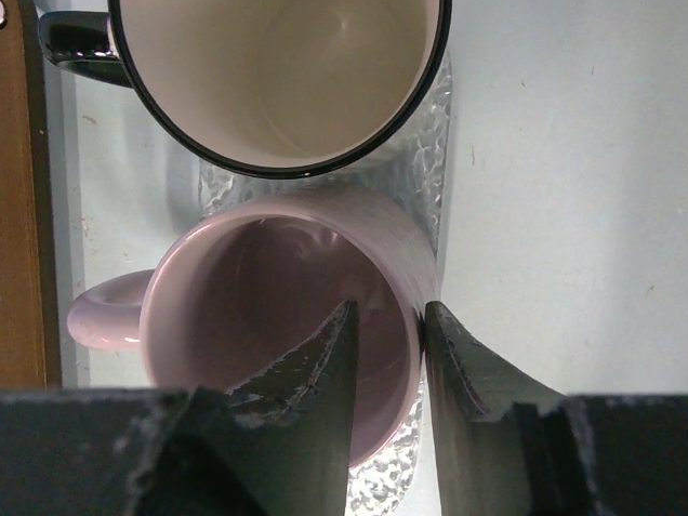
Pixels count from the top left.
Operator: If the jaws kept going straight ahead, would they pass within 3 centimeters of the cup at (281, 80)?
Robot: no
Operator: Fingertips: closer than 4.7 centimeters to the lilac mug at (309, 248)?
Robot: no
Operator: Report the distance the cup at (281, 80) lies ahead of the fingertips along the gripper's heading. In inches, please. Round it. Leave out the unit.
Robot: 4
